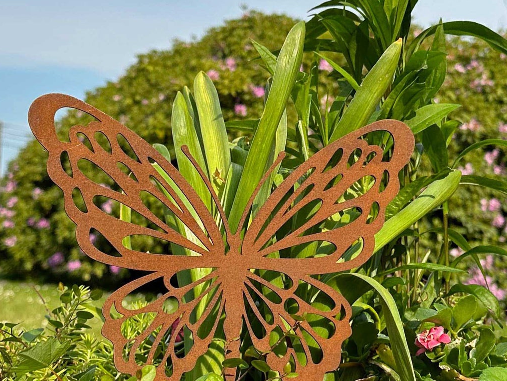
> Estimate the distance from the camera to the butterfly garden stake. [m] Reply in plain English.
The camera sees the butterfly garden stake at a depth of 0.640m.
> Checking: how far is the surface at [503, 376] from my camera right now, in m? Reply in plain English.
The camera's distance to the surface at [503, 376] comes out to 0.644m.
> Estimate how far from the lens the long green leaf at [268, 120] is. [m] Reply in plain English.
The depth of the long green leaf at [268, 120] is 0.692m.
> What depth does the camera see the butterfly wing at [121, 243] at, in m? Reply in plain English.
From where the picture was taken, the butterfly wing at [121, 243] is about 0.642m away.
